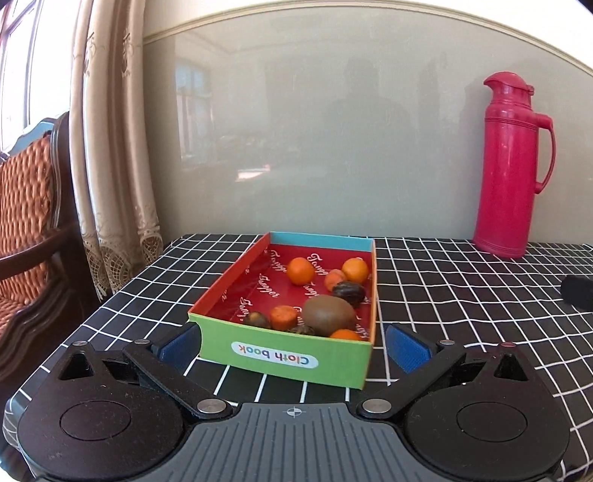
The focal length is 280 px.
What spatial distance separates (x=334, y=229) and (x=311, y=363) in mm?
443

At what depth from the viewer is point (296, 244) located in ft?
1.459

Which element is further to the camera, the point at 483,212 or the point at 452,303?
the point at 483,212

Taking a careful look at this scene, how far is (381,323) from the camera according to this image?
0.313m

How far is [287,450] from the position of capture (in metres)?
0.044

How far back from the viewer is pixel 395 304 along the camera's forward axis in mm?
350

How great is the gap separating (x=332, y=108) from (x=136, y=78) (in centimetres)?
46.0

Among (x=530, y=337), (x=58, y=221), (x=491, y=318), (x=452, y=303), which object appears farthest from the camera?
(x=58, y=221)

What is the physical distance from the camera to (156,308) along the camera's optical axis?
348 mm

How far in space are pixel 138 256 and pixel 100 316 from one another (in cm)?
35.4

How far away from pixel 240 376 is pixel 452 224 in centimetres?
56.4

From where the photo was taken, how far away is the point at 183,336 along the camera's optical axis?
107 mm

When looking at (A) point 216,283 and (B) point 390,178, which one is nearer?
(A) point 216,283

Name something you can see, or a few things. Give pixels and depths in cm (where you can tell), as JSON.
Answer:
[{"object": "brown kiwi", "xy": [327, 315], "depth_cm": 26.7}, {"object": "dark wrinkled fruit", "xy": [349, 289], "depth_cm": 32.9}, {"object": "orange cushion", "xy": [20, 208]}, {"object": "curtain", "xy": [114, 147], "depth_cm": 53.3}, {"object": "cardboard box", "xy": [227, 298], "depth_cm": 31.7}, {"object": "tall red thermos flask", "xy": [508, 178], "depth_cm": 42.9}]

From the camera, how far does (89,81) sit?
42.4 centimetres

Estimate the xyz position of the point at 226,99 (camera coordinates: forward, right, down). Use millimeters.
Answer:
(574, -157, -324)

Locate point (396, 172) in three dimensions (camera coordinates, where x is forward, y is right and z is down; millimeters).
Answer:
(571, 216, -150)

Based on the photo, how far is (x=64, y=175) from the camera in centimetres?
54.9
